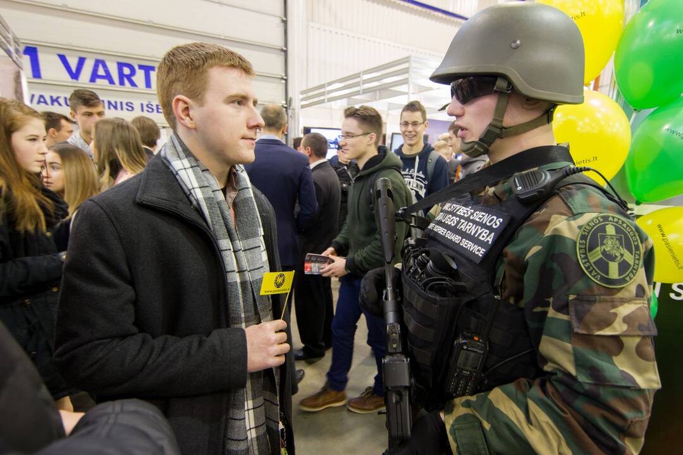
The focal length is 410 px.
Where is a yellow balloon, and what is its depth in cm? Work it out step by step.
Pixel: (594, 133)
Endpoints: (575, 104), (618, 170)
Size in pixels = √((618 − 575)² + (170 − 104)²) = 79 px
Real size ≈ 25.3 cm
Depth = focal length × real size ÷ size in pixels = 410 × 25.3 ÷ 79 = 131.3 cm
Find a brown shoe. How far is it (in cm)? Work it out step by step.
Pixel: (323, 400)
Endpoints: (299, 406), (346, 394)
Size in pixels = √((346 − 299)² + (406 − 394)²) = 49 px
Real size ≈ 22.3 cm
Depth = focal length × real size ÷ size in pixels = 410 × 22.3 ÷ 49 = 186.6 cm
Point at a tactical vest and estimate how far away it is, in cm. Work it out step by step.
Pixel: (471, 297)
Endpoints: (438, 408), (498, 203)
Size in pixels = √((498 − 438)² + (408 − 203)²) = 214 px
Real size ≈ 44.8 cm
Depth = focal length × real size ÷ size in pixels = 410 × 44.8 ÷ 214 = 85.8 cm
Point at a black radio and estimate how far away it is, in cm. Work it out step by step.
Pixel: (467, 365)
Endpoints: (458, 395), (475, 333)
Size in pixels = √((475 − 458)² + (395 − 333)²) = 64 px
Real size ≈ 13.2 cm
Depth = focal length × real size ÷ size in pixels = 410 × 13.2 ÷ 64 = 84.6 cm
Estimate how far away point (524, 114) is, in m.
0.931
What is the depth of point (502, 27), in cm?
94.0
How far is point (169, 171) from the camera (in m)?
0.887
